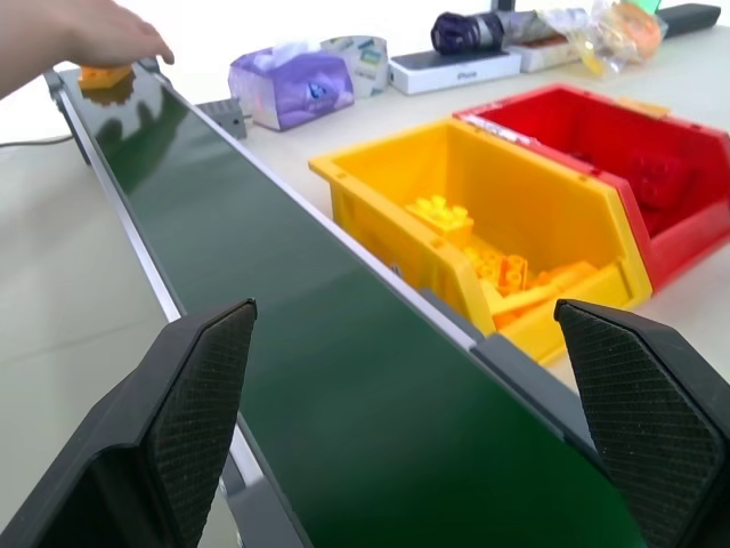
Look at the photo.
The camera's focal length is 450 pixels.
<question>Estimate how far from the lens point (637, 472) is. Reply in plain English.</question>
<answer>Estimated at 0.075 metres.</answer>
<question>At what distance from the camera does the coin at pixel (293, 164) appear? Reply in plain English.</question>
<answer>I can't tell, because I don't see any coin.</answer>
